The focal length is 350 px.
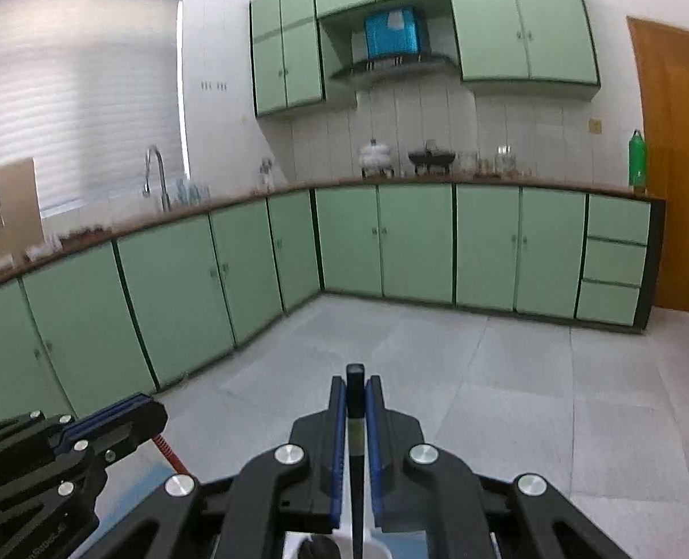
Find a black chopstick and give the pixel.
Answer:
(356,499)

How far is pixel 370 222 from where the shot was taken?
209.7 cm

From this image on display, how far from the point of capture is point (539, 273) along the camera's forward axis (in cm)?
165.3

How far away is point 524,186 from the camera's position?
61.37 inches

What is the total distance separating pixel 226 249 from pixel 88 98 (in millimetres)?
1213

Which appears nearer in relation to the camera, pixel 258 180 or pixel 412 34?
pixel 412 34

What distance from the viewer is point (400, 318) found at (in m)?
1.985

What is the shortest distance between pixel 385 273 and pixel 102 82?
2081mm

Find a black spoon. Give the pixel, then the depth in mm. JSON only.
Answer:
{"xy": [319, 556], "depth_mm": 201}

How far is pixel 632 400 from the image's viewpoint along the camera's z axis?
0.999 metres

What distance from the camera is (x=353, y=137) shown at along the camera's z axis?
249.2cm

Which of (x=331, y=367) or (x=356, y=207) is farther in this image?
(x=356, y=207)

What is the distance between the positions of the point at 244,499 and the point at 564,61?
2.045 m

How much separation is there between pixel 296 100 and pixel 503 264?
1696 millimetres

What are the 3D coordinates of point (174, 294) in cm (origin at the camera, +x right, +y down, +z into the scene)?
(-75.2, 5.6, 142.6)

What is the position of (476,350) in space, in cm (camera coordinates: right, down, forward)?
(63.3, 33.4, 157.5)

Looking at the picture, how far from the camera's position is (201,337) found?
5.114ft

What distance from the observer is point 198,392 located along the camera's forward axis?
1.438m

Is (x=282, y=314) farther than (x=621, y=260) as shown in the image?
Yes
